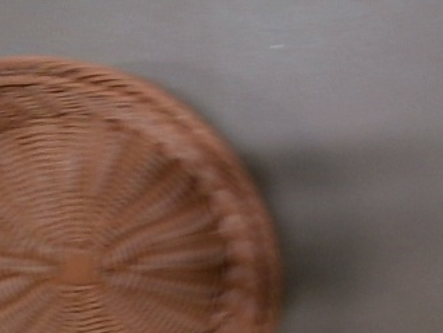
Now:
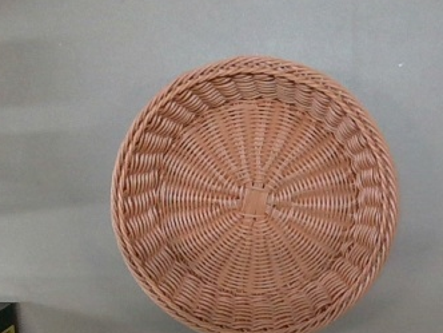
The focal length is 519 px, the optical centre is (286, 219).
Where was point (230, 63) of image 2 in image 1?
out of view
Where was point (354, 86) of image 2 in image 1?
[209, 83]
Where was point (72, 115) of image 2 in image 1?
out of view
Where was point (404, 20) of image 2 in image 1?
out of view
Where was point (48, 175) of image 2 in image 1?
out of view
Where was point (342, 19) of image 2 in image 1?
out of view
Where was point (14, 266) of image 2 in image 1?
out of view
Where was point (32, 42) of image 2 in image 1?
out of view
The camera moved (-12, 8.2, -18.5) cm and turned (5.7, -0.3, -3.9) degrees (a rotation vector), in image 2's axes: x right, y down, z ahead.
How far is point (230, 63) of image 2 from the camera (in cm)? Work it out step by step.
In image 1: out of view, so can't triangulate
Depth by eye ≈ 50.3 cm
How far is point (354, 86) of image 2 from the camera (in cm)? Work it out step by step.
In image 1: (209, 83)
Lens distortion: small
Corrected for the turn = (209, 83) rotated by (-5.7, 0.3, 3.9) degrees = (221, 132)
Shift in x = 221 - 354 = -133 px
Pixels from centre = 221 - 286 = -65 px
Depth = (focal length · move right - pixels from centre · move ahead) / shift = (519 · (-12) - (-65) · (-18.5)) / (-133) = (-6228 - 1202.5) / (-133) = -7430.5 / (-133) = 55.9 cm
